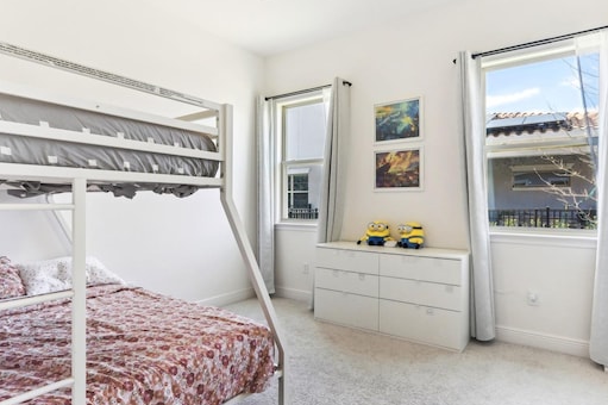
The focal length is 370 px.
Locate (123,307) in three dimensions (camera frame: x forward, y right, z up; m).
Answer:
(2.15, -1.01, -0.60)

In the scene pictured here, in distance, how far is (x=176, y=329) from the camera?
5.78 ft

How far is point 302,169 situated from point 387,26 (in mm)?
1711

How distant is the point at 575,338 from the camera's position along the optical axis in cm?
248

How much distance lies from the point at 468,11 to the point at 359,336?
2.87 metres

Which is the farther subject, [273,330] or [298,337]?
[298,337]

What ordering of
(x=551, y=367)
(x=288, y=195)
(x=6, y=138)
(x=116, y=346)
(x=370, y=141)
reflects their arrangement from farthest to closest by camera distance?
(x=288, y=195)
(x=370, y=141)
(x=551, y=367)
(x=116, y=346)
(x=6, y=138)

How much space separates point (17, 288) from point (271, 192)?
2446 millimetres

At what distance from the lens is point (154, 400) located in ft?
4.45

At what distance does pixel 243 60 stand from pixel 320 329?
3.00 meters

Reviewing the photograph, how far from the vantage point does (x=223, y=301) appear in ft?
12.9

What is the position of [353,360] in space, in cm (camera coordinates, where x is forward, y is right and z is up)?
(253, 36, -111)

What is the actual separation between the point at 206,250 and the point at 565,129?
3.39 m

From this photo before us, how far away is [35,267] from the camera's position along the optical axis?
2.48 m

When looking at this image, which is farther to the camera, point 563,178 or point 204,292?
point 204,292

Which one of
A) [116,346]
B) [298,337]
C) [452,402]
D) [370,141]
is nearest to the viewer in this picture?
[116,346]

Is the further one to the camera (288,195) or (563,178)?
(288,195)

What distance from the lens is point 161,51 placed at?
3.46 meters

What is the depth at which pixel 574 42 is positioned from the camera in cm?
251

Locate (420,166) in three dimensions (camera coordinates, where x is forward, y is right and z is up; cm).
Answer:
(326, 107, 33)

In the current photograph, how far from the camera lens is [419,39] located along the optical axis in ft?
10.7

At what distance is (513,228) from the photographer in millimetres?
2837

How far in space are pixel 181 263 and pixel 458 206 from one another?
2.63 m
